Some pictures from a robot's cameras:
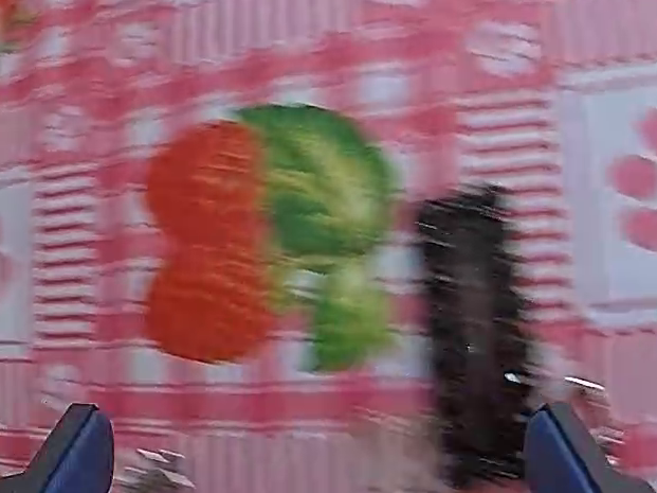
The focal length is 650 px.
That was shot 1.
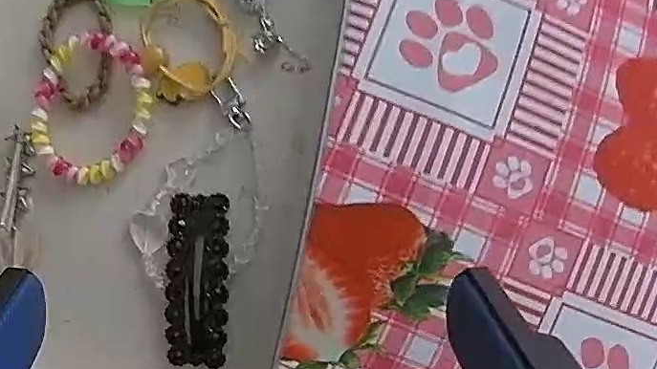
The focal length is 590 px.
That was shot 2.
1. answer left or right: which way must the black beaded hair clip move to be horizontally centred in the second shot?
Right.
